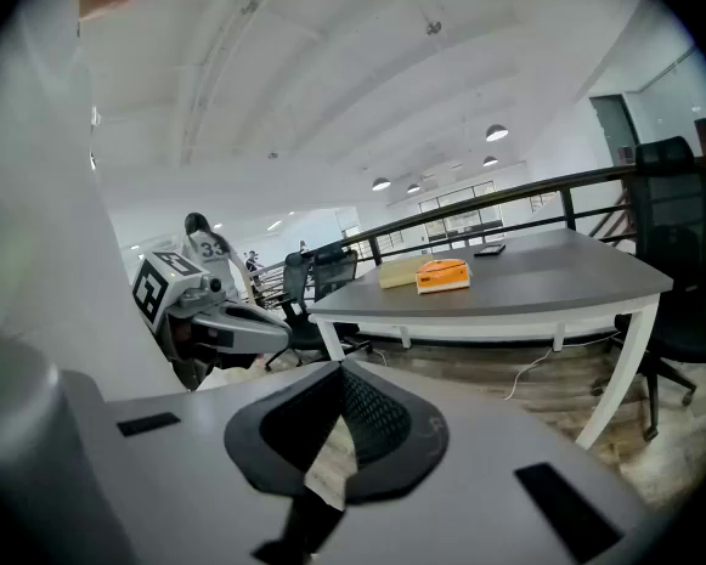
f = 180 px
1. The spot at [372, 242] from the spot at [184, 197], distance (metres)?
4.3
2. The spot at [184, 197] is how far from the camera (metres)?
2.8
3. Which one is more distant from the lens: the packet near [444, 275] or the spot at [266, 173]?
spot at [266, 173]
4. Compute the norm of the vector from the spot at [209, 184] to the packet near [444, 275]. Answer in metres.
4.7
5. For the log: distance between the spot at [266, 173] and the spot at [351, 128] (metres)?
2.3
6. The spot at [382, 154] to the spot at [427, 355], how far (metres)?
5.4
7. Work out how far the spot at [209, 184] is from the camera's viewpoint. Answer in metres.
3.0
